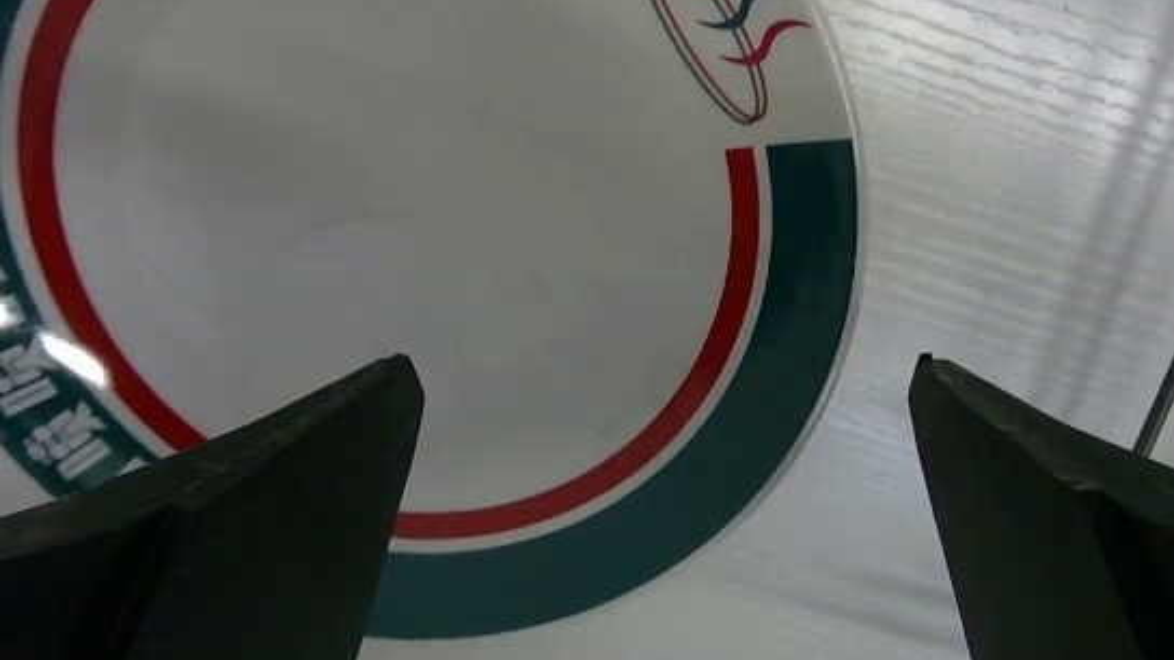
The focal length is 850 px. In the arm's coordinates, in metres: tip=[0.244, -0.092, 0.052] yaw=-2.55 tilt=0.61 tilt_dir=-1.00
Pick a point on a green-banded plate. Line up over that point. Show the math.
Green-banded plate: pixel (411, 162)
Going straight down, the gripper lands at: (664, 306)
Offset right in the image ≈ -0.055 m
Offset up in the image ≈ 0.032 m
Image right, in the arm's axes = (cos(yaw), sin(yaw)) = (cos(-2.55), sin(-2.55)) = (-0.830, -0.558)
Image up, in the arm's axes = (-sin(yaw), cos(yaw)) = (0.558, -0.830)
Move = offset right * image right + offset up * image up = -0.055 * (-0.830, -0.558) + 0.032 * (0.558, -0.830) = (0.064, 0.004) m
Target = tip + move = (0.244, -0.092) + (0.064, 0.004) = (0.308, -0.088) m
Distance to move = sqrt(0.064^2 + 0.004^2) = 0.064 m
Lined up before moving (within 0.02 m)? 0.064 >= 0.02, so no
